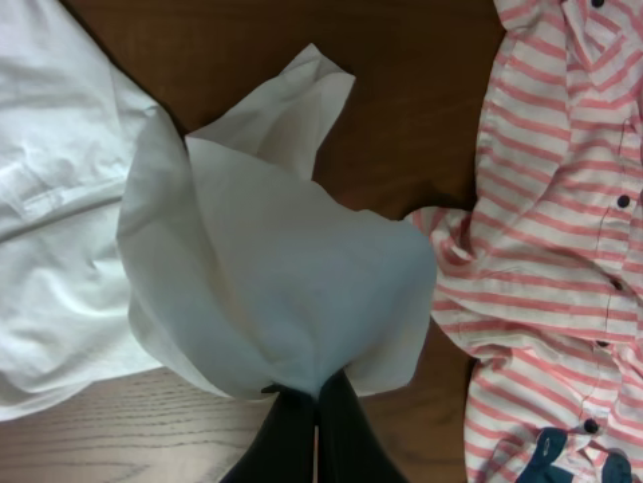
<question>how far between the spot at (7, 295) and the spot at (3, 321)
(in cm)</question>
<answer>Around 2.0 cm.</answer>
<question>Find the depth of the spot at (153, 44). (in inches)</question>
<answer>Around 13.7 in.</answer>
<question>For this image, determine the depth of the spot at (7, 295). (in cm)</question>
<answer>Around 33.6 cm.</answer>
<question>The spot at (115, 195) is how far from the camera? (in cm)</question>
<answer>Around 34.6 cm.</answer>
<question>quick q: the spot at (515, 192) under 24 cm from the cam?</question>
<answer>Nope.</answer>
